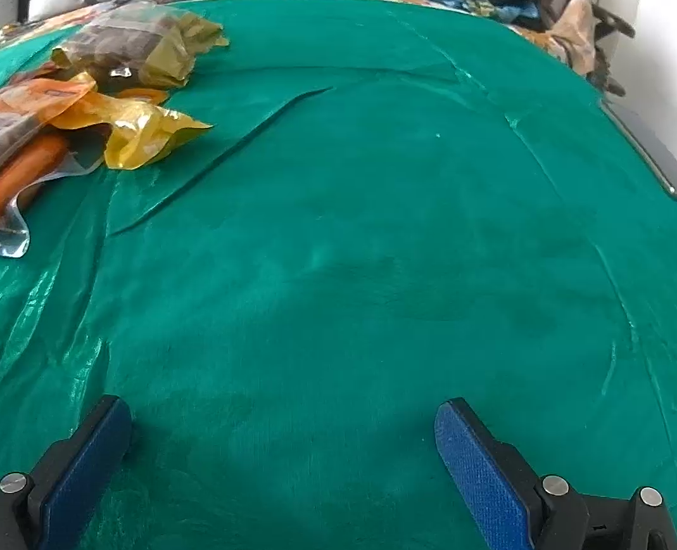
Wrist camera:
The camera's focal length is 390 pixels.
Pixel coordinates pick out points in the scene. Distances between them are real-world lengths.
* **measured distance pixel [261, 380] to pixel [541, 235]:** 14.7 cm
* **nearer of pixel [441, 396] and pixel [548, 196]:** Pixel [441, 396]
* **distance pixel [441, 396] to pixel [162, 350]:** 9.2 cm
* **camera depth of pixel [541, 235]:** 17.4 cm
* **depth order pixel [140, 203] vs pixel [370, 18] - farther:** Pixel [370, 18]
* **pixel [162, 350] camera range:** 11.7 cm
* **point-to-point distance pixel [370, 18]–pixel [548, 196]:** 33.8 cm
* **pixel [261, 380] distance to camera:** 11.6 cm
